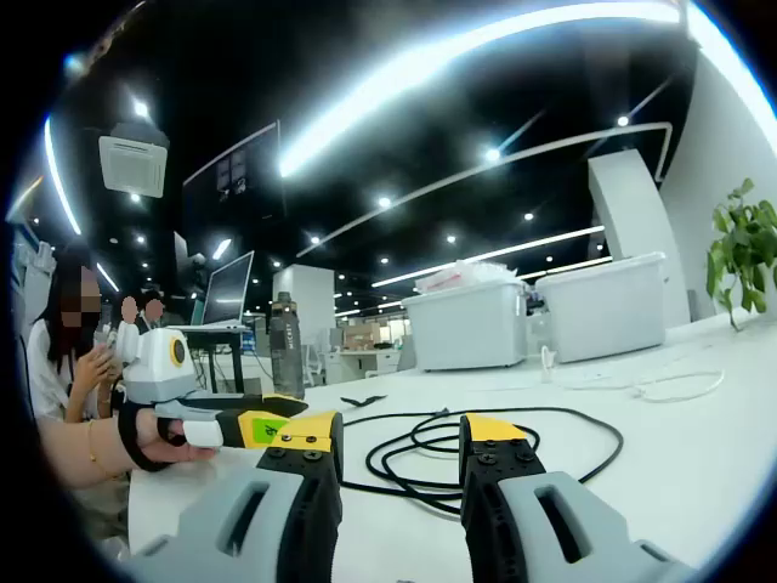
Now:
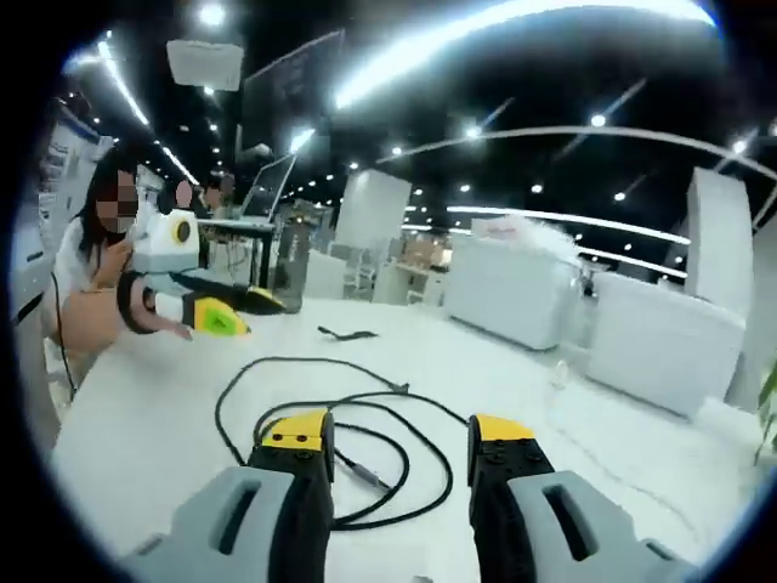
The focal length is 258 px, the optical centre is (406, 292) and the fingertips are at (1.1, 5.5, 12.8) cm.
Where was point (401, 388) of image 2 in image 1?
[442, 411]
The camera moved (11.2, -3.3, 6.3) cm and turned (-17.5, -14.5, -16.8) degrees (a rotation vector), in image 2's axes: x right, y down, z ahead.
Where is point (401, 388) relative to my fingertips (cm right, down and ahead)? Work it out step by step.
Same point in image 1: (442, 411)
Lens distortion: small
With the camera's turn undone = (442, 411) rotated by (17.5, 14.5, 16.8) degrees = (481, 343)
Parallax in x = 481 - 401 = 80 px
Pixels from centre = 481 - 406 = 75 px
Depth = (focal length * move right - pixels from centre * move ahead) / parallax = (258 * 11.2 - 75 * 6.3) / 80 = (2889.6 - 472.5) / 80 = 2417.1 / 80 = 30.2 cm
Right of the camera ~ -0.6 cm
Down from the camera ~ 11.8 cm
From the fingertips = (right, down, depth) - fingertips = (-0.6, 11.8, 30.2) - (1.1, 5.5, 12.8) = (-1.7, 6.3, 17.4) cm
Between the fingers? no
